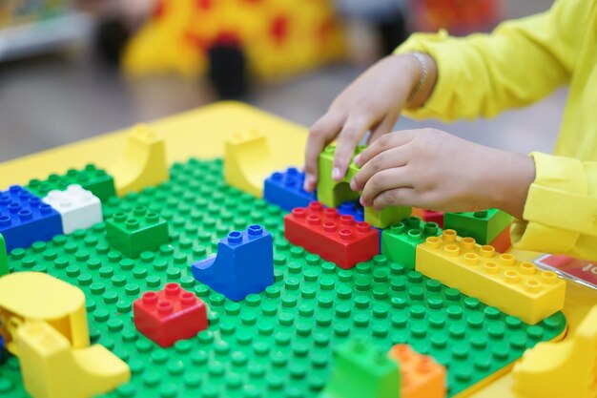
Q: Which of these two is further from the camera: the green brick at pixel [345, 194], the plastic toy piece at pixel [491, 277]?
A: The green brick
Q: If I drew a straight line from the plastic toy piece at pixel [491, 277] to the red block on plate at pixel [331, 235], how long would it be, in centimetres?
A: 8.7 centimetres
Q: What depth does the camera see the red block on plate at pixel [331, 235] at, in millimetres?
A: 599 millimetres
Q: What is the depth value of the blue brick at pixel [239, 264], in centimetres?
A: 55.9 centimetres
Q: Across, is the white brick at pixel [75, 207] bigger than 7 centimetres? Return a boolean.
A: False
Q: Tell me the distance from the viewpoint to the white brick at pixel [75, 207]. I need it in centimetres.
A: 63.6 centimetres
